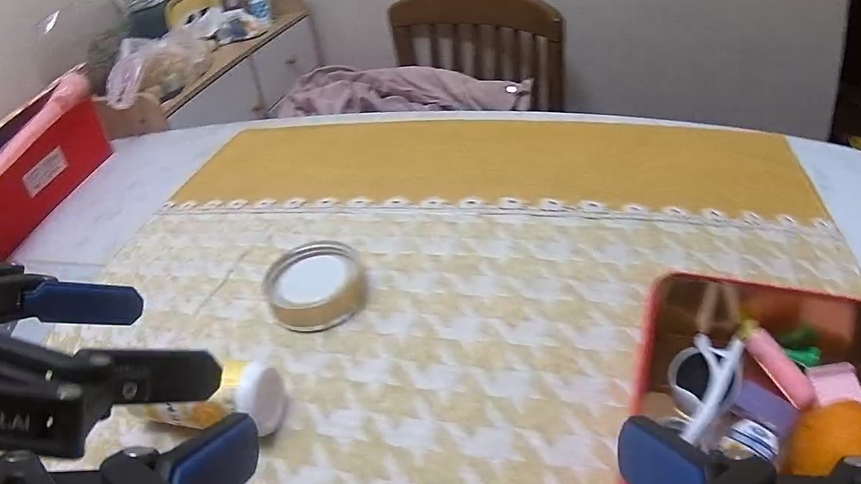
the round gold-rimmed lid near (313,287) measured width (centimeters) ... 7.3
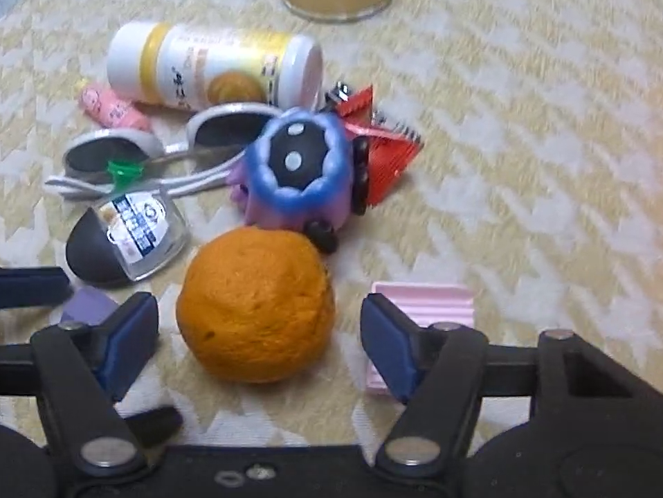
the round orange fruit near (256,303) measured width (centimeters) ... 5.0
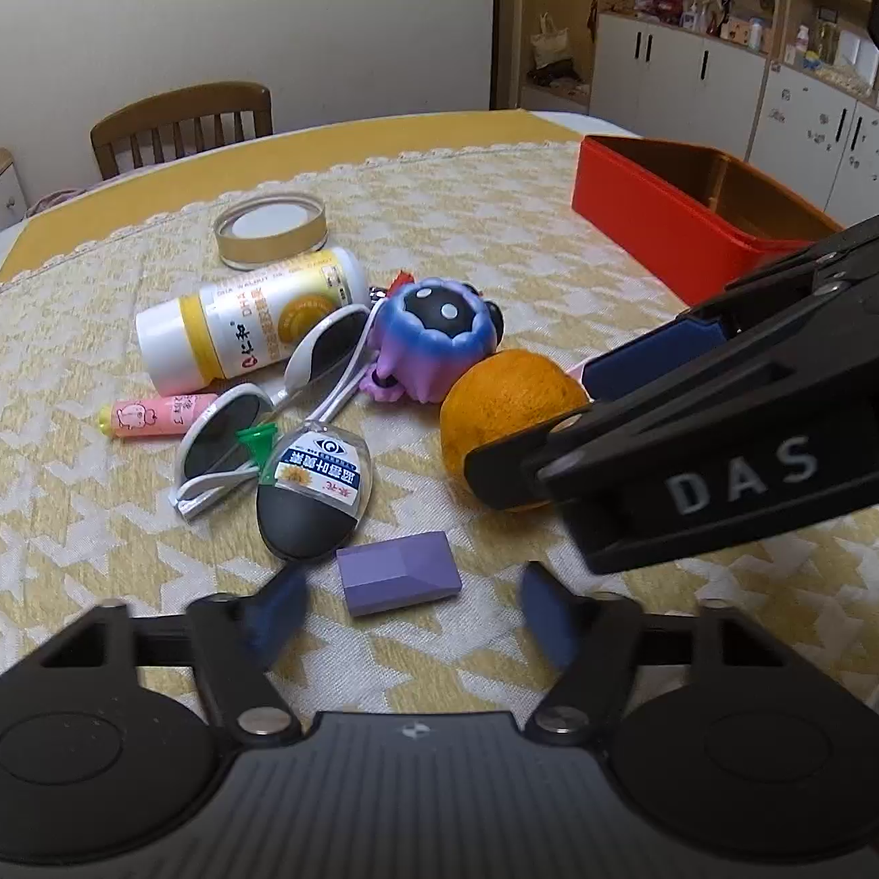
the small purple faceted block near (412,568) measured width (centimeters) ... 2.1
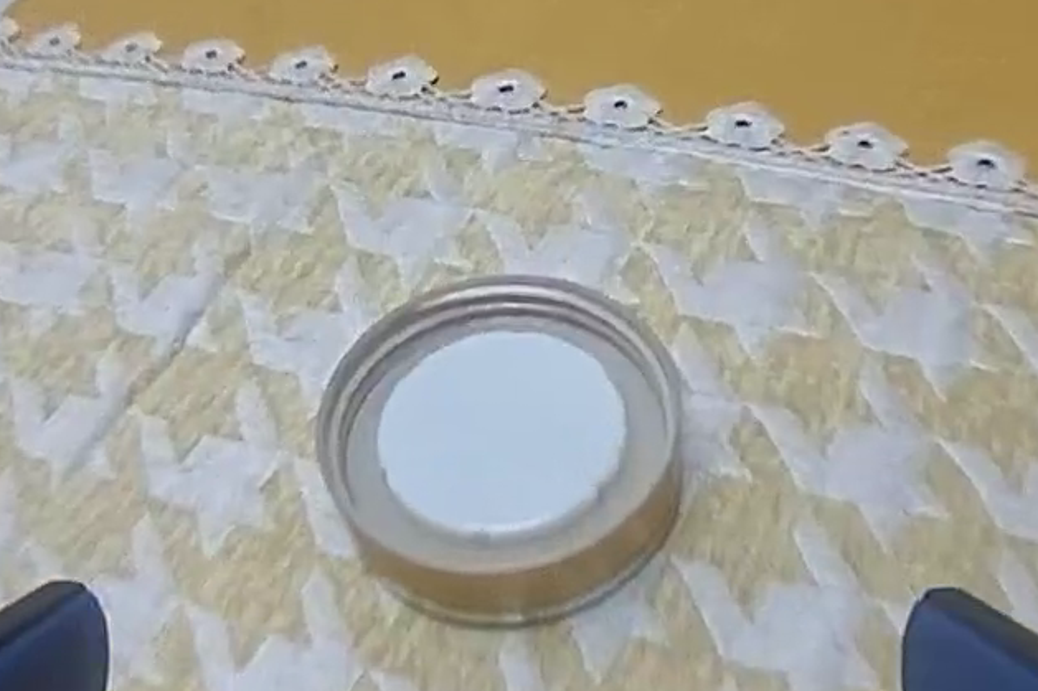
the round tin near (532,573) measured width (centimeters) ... 7.5
